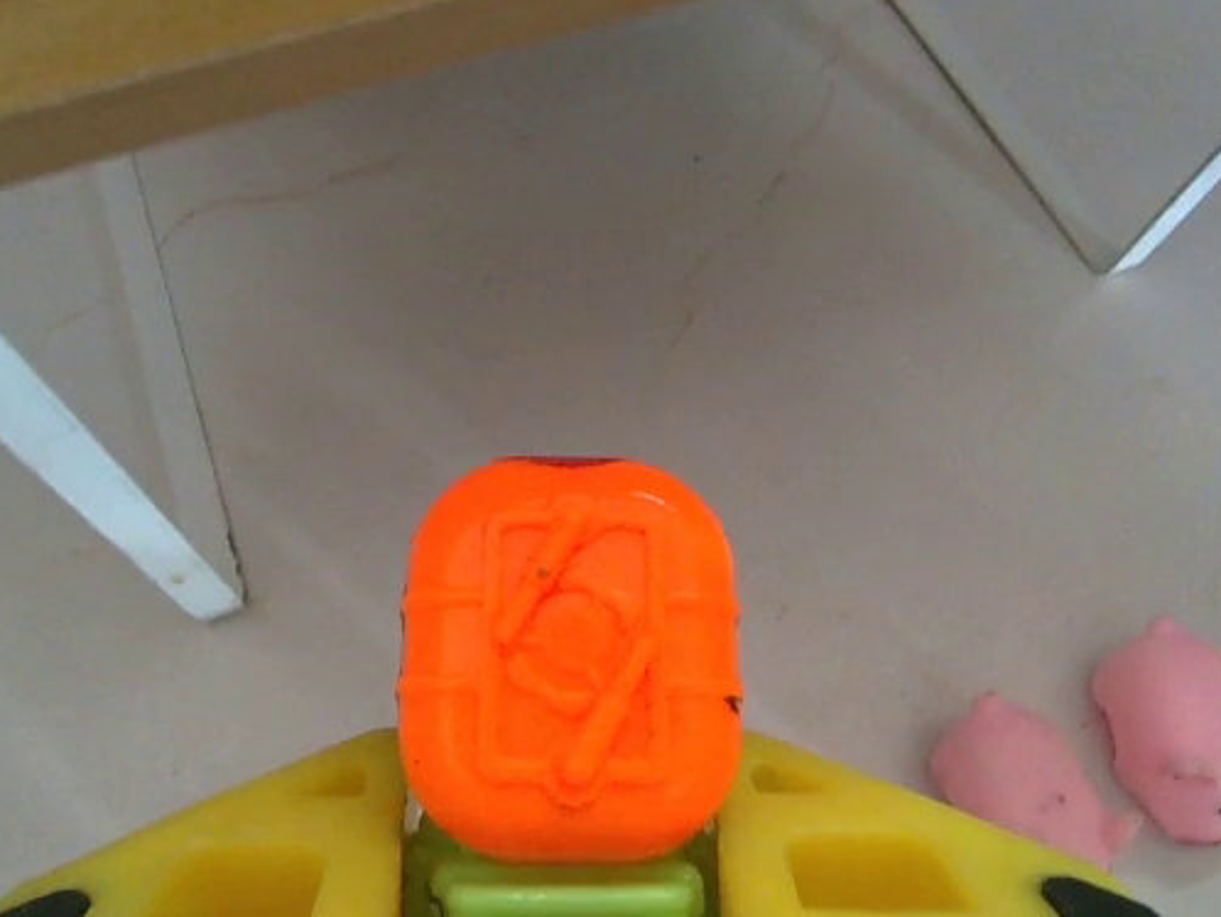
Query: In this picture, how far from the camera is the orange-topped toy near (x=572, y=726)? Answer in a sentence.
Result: Its depth is about 6.6 centimetres.
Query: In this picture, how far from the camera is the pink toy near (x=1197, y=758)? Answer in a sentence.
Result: Its depth is about 21.0 centimetres.
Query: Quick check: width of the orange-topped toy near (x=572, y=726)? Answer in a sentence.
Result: It measures about 2.4 centimetres.
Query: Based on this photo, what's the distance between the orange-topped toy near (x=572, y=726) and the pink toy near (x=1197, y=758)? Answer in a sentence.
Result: It's about 20.9 centimetres.
